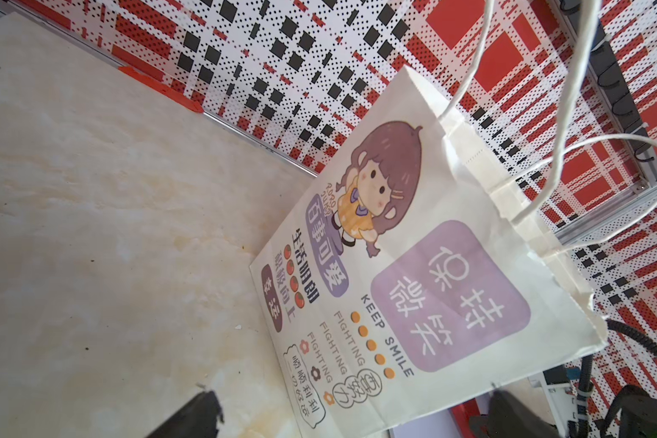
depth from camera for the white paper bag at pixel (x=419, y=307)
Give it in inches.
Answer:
7.8 in
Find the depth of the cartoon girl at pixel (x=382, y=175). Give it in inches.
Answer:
8.1 in
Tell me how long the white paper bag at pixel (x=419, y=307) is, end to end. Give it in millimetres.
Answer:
286 mm
